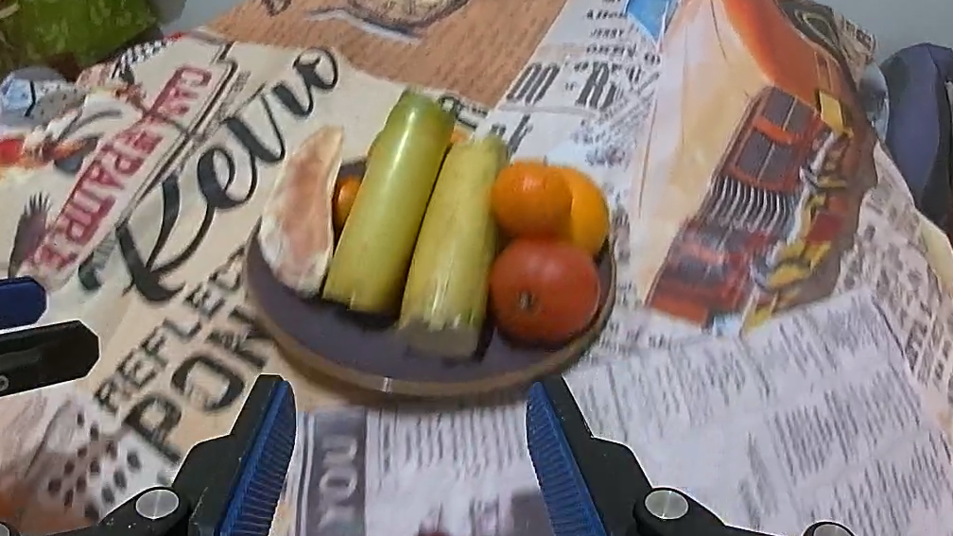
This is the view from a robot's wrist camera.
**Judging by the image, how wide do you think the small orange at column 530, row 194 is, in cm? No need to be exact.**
4

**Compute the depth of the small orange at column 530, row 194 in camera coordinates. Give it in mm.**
251

